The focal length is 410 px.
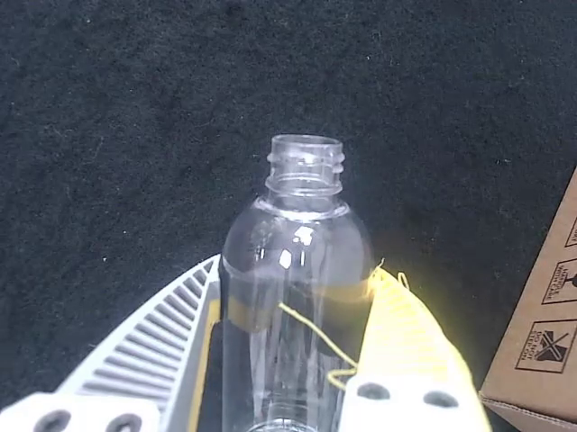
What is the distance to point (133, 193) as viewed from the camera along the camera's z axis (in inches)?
6.60

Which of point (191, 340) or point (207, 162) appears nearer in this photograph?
point (191, 340)

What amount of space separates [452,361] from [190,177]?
122mm

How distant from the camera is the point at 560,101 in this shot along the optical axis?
0.224 meters

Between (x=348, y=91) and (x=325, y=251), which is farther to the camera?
(x=348, y=91)

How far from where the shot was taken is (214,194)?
17.3 centimetres

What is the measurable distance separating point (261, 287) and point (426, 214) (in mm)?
111

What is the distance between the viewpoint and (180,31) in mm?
192

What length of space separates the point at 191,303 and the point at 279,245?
0.028 m

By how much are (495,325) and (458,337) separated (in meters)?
0.020

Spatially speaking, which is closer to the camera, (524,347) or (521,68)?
(524,347)

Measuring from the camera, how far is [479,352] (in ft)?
0.580

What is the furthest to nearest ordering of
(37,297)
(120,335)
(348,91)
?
(348,91), (37,297), (120,335)

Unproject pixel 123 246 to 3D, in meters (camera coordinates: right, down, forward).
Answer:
(-0.060, 0.014, 0.161)

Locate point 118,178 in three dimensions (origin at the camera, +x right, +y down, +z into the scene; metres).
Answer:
(-0.065, -0.013, 0.168)

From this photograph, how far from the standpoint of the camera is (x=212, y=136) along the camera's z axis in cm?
18.0

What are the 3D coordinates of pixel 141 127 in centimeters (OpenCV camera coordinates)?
(-5.8, -3.6, 17.6)

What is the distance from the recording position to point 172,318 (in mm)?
101

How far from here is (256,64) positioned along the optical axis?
19.5 cm

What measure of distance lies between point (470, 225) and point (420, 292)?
0.042 meters

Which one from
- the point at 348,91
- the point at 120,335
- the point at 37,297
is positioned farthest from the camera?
the point at 348,91

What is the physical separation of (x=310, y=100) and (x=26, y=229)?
132 mm

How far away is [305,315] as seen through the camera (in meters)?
0.106
